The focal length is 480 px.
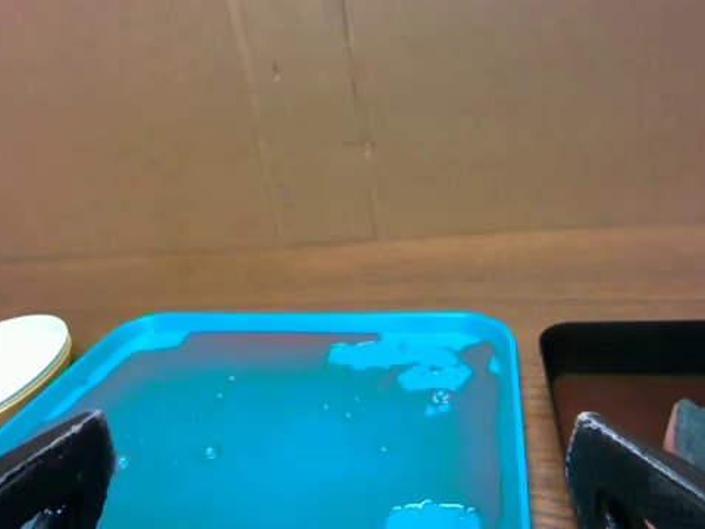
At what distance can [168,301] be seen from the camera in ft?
1.939

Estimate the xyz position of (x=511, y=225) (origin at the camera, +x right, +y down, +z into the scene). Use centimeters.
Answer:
(20.0, -4.9, 60.5)

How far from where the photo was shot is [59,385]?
1.437 feet

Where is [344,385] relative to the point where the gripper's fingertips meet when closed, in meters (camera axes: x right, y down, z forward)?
(-0.004, 0.064, 0.294)

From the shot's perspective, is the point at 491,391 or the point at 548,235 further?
the point at 548,235

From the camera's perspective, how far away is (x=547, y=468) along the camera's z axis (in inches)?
11.49

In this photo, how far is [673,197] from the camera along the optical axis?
0.545 metres

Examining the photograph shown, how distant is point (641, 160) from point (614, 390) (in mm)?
316

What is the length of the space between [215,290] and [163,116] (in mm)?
267

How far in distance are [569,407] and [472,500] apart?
0.102 m

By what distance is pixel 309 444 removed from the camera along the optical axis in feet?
1.111

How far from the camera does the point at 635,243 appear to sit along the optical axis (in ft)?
1.737

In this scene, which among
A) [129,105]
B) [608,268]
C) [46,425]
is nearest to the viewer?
[46,425]

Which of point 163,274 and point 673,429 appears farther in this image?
point 163,274

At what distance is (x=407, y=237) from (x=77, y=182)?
53.9 cm

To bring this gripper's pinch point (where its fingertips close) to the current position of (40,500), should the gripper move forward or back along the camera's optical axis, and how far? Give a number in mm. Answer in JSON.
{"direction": "back", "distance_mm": 23}

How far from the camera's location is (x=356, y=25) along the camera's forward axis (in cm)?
54.9

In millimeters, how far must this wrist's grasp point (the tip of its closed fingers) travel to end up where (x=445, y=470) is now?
235

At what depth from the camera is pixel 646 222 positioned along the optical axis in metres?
0.564

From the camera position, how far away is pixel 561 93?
527 millimetres

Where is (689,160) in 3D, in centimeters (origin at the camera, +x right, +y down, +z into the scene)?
(36.7, -11.3, 52.5)

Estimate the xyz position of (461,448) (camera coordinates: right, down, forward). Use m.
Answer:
(0.071, 0.121, 0.314)

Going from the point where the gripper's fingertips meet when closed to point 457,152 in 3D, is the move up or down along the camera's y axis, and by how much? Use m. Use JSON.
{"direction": "up", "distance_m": 0.171}

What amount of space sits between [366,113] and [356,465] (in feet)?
1.385

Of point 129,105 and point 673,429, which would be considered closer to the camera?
point 673,429

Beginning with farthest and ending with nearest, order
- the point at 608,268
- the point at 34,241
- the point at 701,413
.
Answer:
the point at 34,241 → the point at 608,268 → the point at 701,413

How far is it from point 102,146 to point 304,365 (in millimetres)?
521
